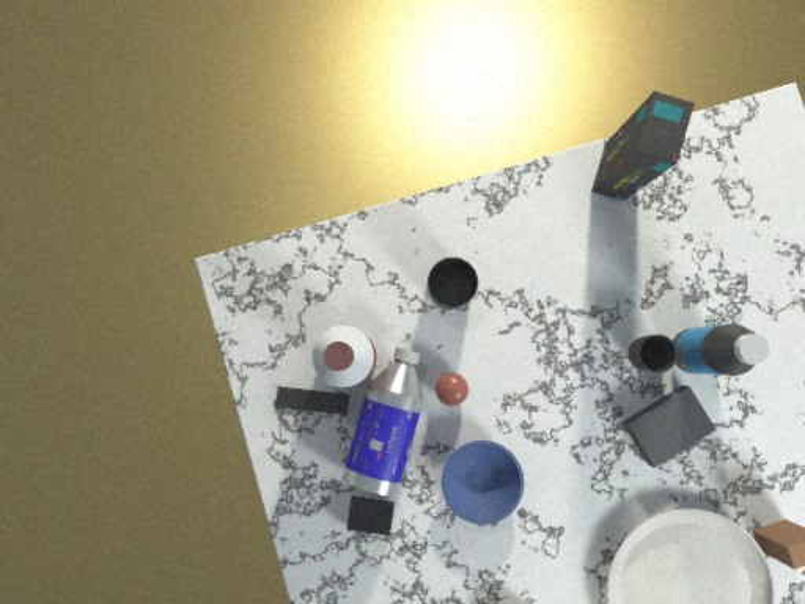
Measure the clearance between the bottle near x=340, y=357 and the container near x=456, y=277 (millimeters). About 87 millimeters.
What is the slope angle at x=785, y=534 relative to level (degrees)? About 90°.
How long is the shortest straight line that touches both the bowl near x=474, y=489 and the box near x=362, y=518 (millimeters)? About 59 millimeters.
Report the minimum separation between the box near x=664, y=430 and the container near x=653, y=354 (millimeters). About 33 millimeters.
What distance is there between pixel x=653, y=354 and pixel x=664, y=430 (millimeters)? About 92 millimeters.
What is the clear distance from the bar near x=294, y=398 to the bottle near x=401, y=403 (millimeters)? About 24 millimeters.
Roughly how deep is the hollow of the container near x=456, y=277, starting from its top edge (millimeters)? About 53 millimeters.
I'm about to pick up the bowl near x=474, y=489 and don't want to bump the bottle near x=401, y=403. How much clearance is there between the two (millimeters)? About 44 millimeters.
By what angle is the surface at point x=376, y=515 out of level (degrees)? About 0°.
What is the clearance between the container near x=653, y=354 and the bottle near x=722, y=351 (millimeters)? About 9 millimeters.
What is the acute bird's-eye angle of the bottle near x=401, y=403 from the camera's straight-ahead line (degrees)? About 16°.
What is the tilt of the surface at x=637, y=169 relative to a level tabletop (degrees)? About 90°.
